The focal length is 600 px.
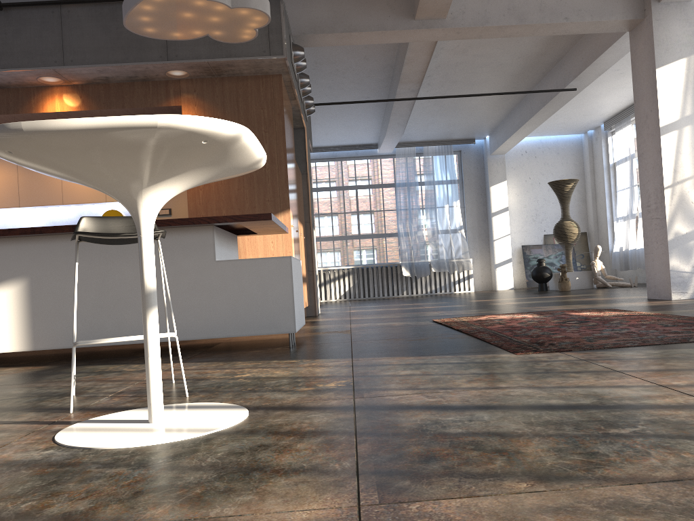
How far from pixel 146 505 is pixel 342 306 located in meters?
10.3

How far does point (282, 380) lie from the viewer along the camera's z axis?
2846 millimetres

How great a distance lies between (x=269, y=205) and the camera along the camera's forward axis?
639cm

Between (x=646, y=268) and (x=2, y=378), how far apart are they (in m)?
6.89

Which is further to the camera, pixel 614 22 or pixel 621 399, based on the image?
pixel 614 22

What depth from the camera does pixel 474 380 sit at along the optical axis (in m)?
2.51

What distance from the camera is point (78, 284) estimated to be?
424cm

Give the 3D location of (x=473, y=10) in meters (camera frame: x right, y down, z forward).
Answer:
(1.19, -3.10, 7.08)

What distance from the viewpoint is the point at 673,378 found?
2275 millimetres

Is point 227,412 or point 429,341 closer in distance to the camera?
point 227,412

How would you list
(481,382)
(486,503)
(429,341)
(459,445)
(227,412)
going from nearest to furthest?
(486,503) < (459,445) < (227,412) < (481,382) < (429,341)

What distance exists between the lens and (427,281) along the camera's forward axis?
15.4 m

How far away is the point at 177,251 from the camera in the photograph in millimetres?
4270

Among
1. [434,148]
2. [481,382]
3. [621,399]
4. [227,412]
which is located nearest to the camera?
[621,399]

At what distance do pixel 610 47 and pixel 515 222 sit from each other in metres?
7.82

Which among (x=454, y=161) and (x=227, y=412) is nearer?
(x=227, y=412)

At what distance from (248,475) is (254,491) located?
0.12m

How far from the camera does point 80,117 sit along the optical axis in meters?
6.56

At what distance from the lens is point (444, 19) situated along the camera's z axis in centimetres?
707

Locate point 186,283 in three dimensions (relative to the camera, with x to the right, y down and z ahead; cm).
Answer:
(-132, 7, 427)

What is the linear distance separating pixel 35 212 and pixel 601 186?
12.9 meters

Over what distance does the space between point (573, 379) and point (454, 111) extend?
37.0 feet

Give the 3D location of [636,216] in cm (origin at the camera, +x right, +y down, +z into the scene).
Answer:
(617, -133, 1402)
